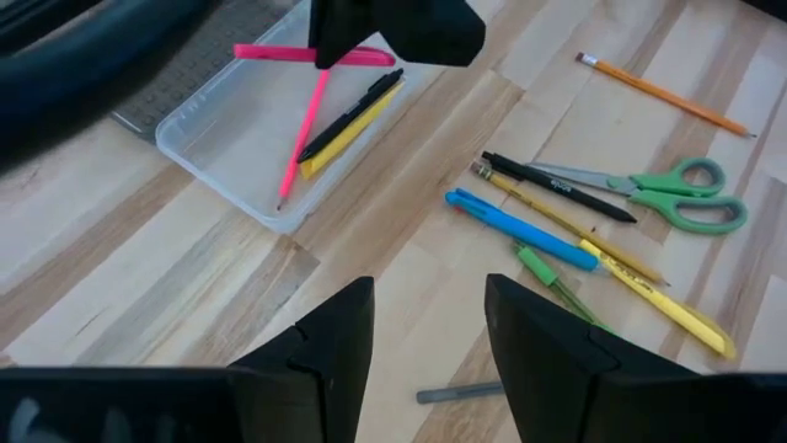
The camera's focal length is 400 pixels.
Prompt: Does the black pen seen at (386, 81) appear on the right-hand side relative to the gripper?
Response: no

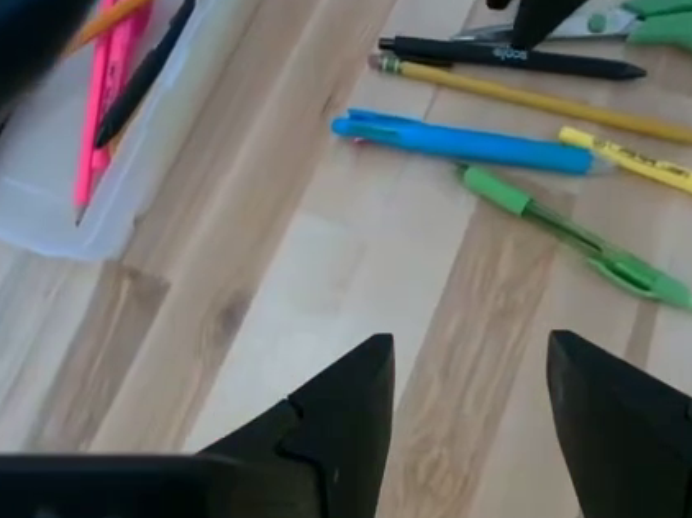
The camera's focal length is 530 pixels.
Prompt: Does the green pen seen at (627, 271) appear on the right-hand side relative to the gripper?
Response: yes

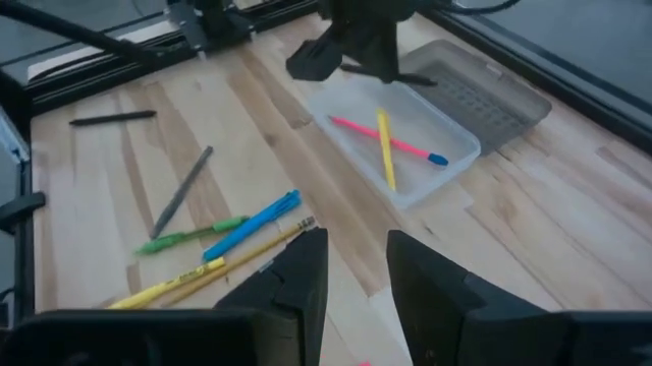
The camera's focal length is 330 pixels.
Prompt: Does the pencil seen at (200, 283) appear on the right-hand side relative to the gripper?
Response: no

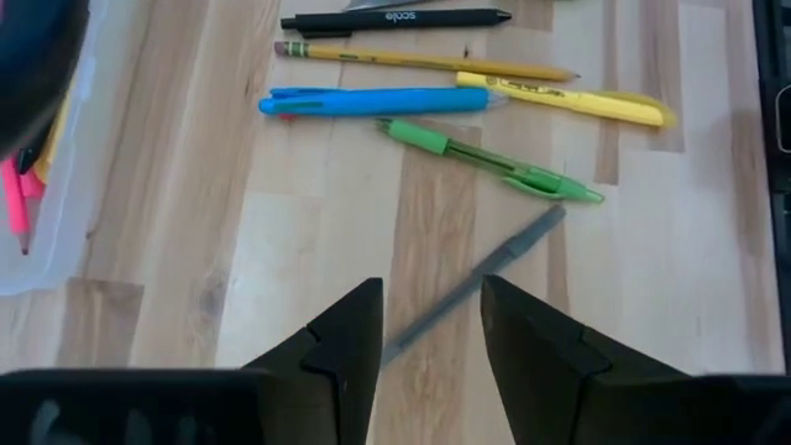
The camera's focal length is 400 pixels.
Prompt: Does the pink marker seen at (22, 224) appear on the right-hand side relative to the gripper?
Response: no

